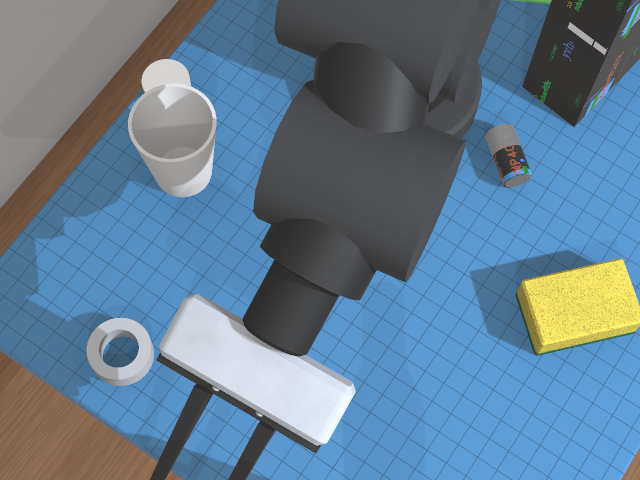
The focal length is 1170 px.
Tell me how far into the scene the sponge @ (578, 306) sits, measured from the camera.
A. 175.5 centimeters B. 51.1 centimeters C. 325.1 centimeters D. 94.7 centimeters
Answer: D
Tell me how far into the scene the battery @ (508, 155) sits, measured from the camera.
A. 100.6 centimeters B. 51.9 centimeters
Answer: A
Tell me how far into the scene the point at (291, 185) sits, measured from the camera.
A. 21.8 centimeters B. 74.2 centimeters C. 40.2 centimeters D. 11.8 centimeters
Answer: B
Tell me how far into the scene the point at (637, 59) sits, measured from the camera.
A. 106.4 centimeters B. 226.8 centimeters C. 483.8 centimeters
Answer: A
